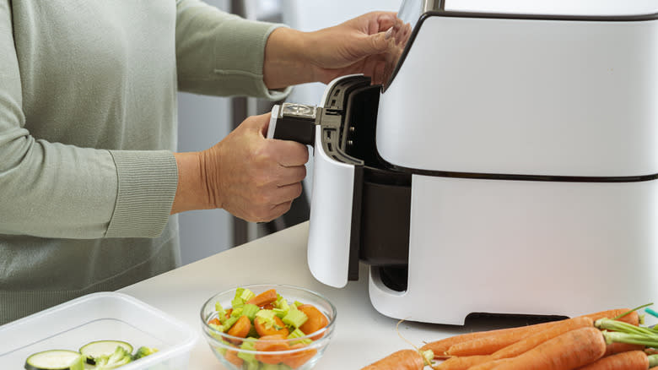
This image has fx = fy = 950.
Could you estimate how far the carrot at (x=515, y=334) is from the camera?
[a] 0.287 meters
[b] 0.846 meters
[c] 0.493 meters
[b] 0.846 meters
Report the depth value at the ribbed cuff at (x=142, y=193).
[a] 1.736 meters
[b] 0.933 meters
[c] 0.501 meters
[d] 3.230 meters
[b] 0.933 meters
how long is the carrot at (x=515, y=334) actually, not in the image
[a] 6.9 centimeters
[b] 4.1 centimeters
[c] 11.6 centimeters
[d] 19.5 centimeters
[d] 19.5 centimeters
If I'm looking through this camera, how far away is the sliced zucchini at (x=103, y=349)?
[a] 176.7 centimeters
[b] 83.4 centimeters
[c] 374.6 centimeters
[b] 83.4 centimeters
